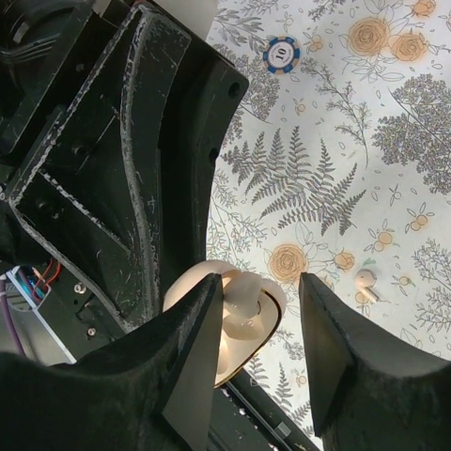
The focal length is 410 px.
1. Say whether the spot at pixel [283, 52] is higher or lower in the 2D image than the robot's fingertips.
higher
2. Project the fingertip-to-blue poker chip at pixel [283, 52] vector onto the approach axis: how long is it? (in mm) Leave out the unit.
335
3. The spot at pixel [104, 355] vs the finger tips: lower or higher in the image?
lower
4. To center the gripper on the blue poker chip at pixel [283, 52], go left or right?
right
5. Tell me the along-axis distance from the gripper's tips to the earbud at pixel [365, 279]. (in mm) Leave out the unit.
130
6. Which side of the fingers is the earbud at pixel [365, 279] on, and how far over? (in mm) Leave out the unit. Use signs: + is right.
98
